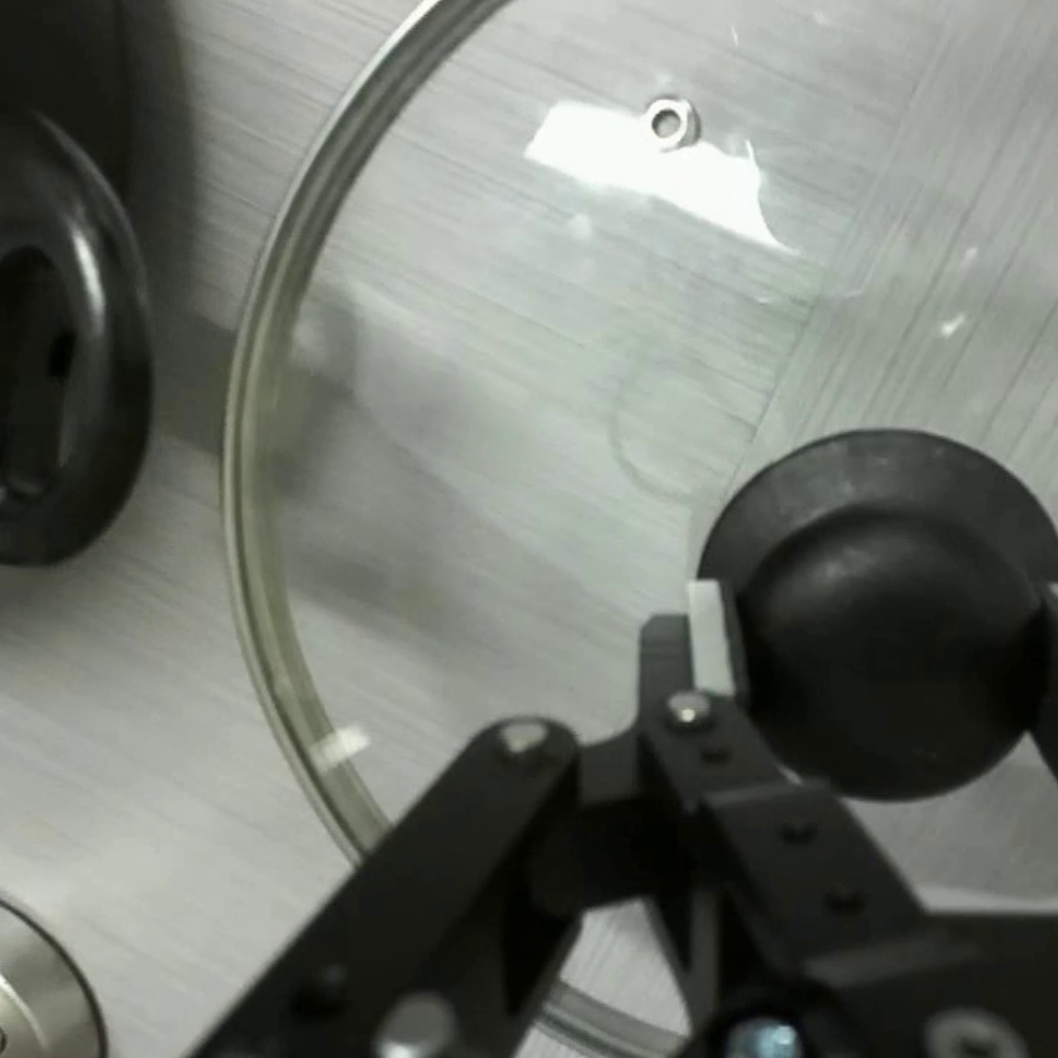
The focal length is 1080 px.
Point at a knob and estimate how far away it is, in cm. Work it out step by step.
Location: (889, 601)
Edges: (837, 435), (962, 785)
Apparent size = √((962 - 837)² + (785 - 435)²) = 372 px
Actual size ≈ 5.8 cm
Distance = focal length · actual size / apparent size = 1080 · 5.8 / 372 = 16.8 cm
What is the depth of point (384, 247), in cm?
28.0
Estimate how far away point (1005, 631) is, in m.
0.156
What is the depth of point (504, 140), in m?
0.264
